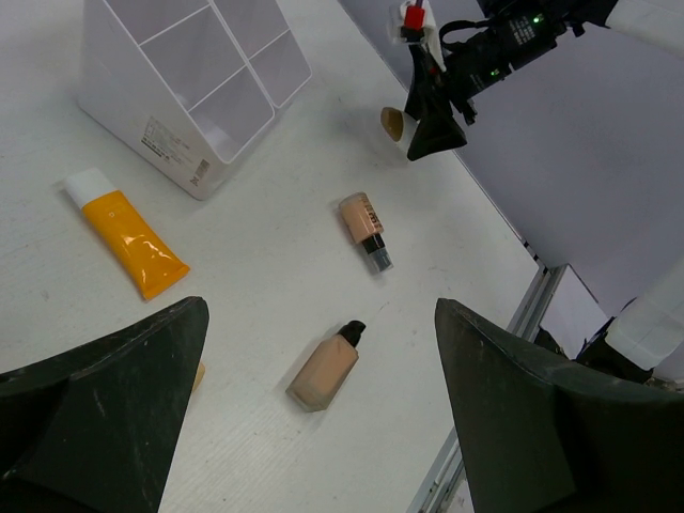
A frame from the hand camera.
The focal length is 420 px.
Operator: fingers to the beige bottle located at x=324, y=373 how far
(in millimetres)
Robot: 243 mm.
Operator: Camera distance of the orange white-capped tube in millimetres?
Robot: 345 mm.
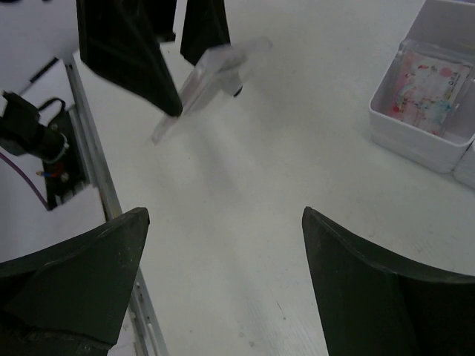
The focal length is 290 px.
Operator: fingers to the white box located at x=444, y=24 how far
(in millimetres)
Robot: 284 mm.
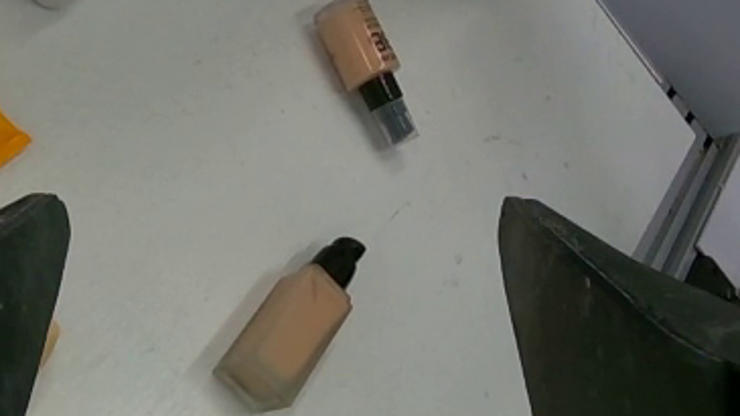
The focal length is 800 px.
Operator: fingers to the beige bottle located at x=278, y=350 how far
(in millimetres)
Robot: 240 mm.
